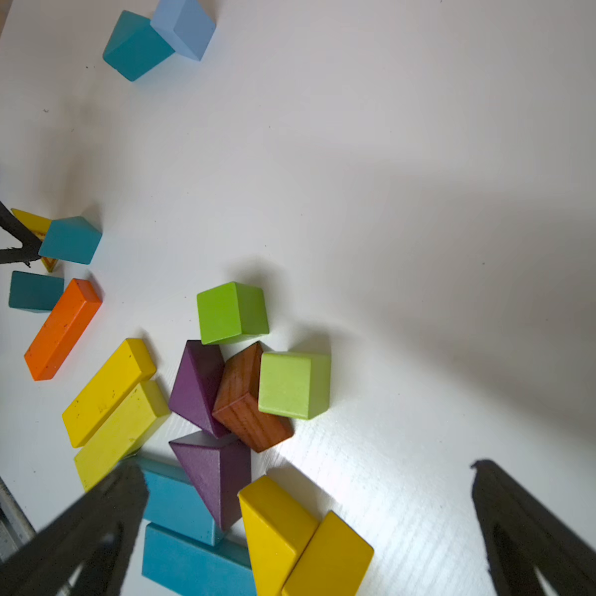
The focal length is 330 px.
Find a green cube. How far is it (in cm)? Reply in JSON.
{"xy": [296, 375], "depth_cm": 17.2}
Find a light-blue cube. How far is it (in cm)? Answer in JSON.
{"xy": [183, 23], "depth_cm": 24.3}
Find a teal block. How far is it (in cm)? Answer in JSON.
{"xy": [137, 50], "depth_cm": 27.1}
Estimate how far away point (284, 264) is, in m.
0.21
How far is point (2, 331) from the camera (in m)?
0.34
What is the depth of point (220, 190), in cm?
24.1
